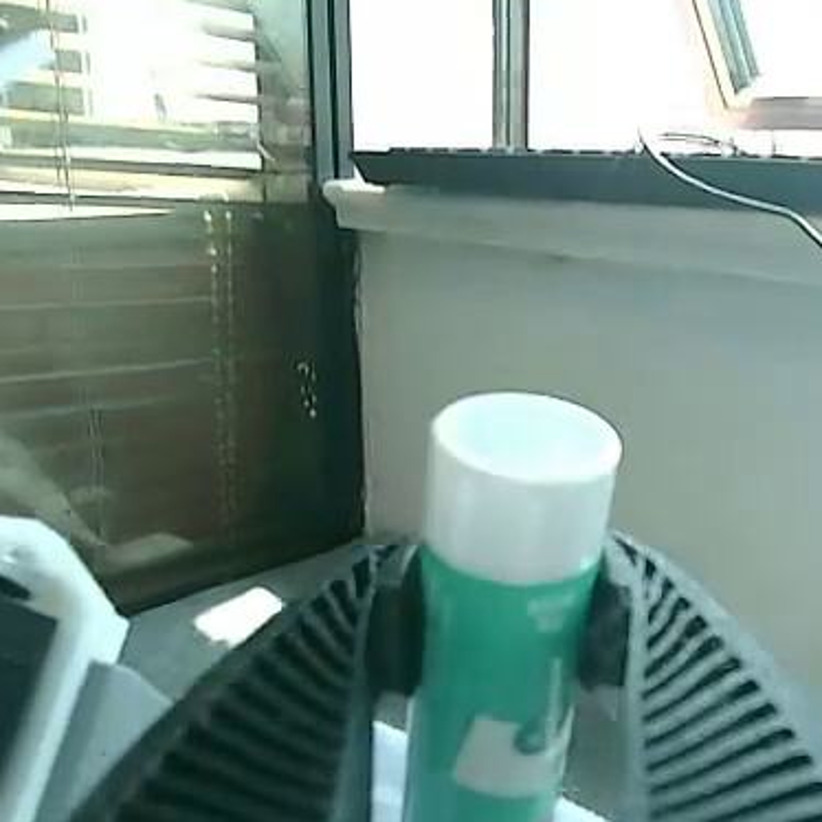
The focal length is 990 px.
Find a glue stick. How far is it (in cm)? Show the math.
Location: (506, 649)
Edges: (423, 641), (578, 651)
Size in the image = sqrt((578 - 423)^2 + (651 - 641)^2) = 155 px
Physical size: about 1.8 cm
Distance = focal length * physical size / size in the image = 990 * 1.8 / 155 = 11.5 cm
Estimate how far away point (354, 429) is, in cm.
78.3
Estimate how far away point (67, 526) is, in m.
0.667
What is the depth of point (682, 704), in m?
0.094
